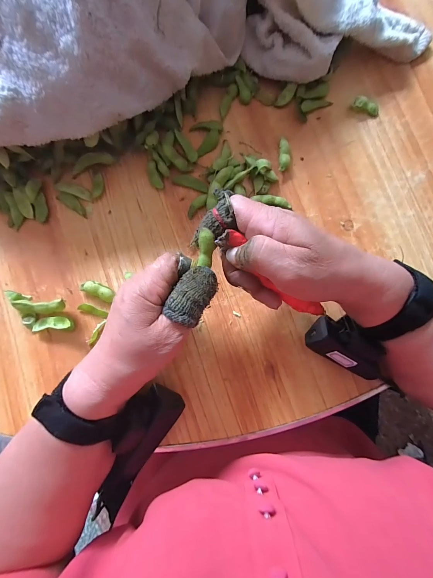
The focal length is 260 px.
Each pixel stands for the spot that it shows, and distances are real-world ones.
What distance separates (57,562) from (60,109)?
1.214 feet

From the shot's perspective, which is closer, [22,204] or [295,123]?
[22,204]

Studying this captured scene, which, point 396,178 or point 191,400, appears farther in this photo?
point 396,178

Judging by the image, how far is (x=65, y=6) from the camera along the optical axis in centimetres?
19.1

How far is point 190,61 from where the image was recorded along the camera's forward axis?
247 mm

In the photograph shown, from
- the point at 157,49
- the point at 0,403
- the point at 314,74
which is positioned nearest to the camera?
the point at 157,49

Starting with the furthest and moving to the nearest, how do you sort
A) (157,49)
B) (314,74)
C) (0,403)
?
1. (314,74)
2. (0,403)
3. (157,49)

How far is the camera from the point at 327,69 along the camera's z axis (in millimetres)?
292

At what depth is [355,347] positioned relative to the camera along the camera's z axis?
9.22 inches

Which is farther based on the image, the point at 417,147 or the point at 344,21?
the point at 417,147

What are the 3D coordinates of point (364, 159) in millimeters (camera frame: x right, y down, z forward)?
(172, -150, 306)

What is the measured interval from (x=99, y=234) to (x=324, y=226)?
244mm

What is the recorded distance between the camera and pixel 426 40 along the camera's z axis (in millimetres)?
319

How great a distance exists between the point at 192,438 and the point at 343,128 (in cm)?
38.1

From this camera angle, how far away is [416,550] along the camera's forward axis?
0.149 metres

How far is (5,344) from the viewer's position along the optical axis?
261mm

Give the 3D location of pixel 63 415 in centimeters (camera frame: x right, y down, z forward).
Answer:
(-10.9, 9.0, 18.8)

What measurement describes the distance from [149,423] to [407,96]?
460 millimetres

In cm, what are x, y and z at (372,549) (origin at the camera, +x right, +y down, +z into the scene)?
(9.0, 15.1, 15.3)

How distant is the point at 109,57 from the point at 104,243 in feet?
0.511

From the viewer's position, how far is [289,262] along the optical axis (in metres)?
0.171

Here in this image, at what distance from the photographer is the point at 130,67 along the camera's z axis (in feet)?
0.734

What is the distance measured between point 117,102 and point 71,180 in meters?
0.097
